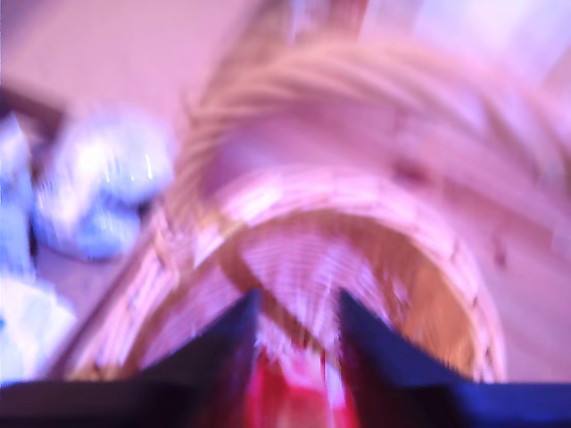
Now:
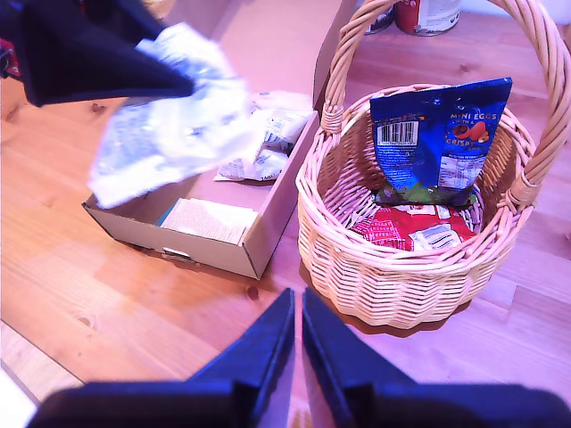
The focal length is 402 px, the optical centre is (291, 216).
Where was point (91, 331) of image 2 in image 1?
out of view
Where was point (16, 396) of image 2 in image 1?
out of view
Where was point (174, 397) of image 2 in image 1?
on the gripper
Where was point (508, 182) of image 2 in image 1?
hidden
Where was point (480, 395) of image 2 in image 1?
on the gripper
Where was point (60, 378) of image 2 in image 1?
out of view
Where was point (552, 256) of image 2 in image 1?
out of view
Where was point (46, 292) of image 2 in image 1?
out of view
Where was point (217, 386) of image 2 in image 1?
on the gripper
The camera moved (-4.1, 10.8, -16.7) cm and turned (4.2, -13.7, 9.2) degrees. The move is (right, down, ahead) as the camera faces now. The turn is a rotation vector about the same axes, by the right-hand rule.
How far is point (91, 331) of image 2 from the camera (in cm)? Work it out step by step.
Same point in image 1: out of view, so can't triangulate
Depth ≈ 41.4 cm
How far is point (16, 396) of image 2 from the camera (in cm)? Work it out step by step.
Same point in image 1: out of view, so can't triangulate
Depth ≈ 38.0 cm
